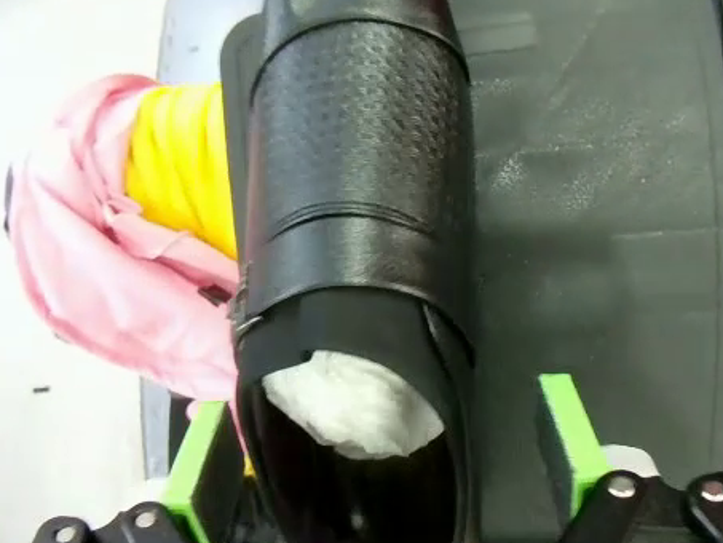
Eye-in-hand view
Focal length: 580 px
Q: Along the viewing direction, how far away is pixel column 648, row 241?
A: Around 207 mm
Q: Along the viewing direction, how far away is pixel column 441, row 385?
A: Around 146 mm
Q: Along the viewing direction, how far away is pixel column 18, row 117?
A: Around 1861 mm
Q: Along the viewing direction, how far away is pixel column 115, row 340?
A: Around 717 mm
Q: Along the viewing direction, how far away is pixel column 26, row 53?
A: Around 1904 mm
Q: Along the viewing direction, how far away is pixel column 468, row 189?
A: Around 180 mm
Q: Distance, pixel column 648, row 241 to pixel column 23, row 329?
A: Around 1989 mm
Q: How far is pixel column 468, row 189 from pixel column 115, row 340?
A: Around 657 mm
